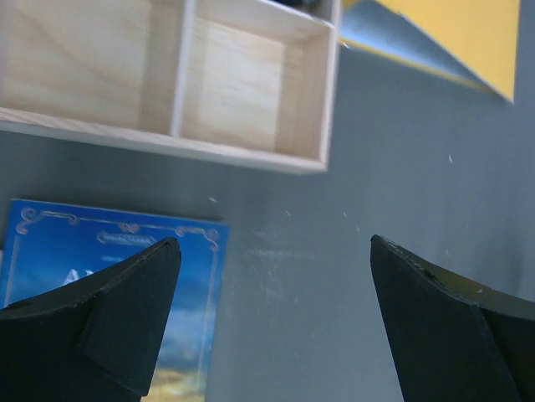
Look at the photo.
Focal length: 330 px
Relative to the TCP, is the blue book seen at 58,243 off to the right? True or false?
False.
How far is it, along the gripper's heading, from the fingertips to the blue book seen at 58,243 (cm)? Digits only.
3.7
